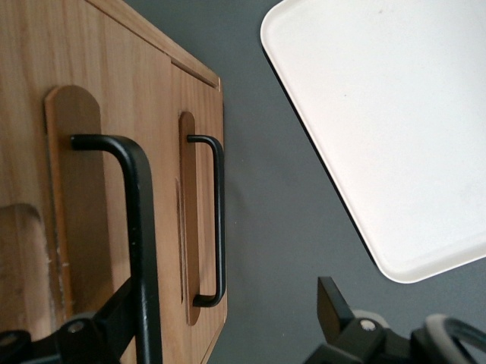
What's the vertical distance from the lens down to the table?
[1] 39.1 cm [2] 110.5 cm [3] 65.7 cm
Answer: [1]
